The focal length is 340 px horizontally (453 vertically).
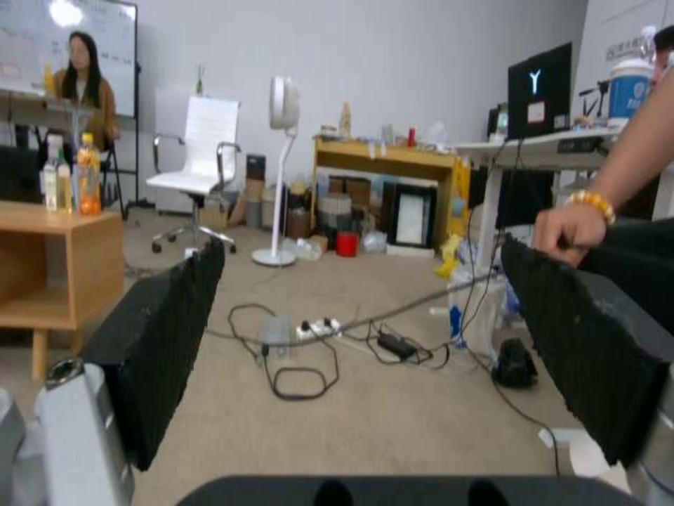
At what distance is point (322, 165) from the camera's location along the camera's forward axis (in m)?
3.48

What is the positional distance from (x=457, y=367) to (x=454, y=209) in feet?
8.76

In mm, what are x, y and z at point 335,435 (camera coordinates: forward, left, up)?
(1023, 15, -415)

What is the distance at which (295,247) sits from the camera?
9.032 feet

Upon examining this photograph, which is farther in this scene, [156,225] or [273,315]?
[156,225]

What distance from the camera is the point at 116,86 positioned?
366.6cm

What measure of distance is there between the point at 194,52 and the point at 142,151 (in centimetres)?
102.9

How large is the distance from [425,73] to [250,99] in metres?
2.13

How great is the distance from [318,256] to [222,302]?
107.6 cm

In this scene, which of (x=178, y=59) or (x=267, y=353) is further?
(x=178, y=59)

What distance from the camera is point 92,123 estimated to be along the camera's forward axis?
2673mm

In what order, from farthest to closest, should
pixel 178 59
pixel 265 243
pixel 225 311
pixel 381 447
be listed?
pixel 178 59
pixel 265 243
pixel 225 311
pixel 381 447

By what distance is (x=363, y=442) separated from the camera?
100.6 cm

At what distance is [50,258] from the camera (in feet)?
4.24

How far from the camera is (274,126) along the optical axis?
2.43m

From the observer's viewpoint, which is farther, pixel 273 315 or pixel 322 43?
pixel 322 43

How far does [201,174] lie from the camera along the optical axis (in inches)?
104.37

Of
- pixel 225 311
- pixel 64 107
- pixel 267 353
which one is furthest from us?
pixel 64 107

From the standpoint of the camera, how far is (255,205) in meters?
3.56

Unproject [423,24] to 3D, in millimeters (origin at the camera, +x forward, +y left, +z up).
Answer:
(4133, -1006, 2056)

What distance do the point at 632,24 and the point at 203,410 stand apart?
12.753 feet

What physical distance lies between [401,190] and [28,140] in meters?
3.19

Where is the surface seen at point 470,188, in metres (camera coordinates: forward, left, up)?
(4.386, -1.661, 0.599)
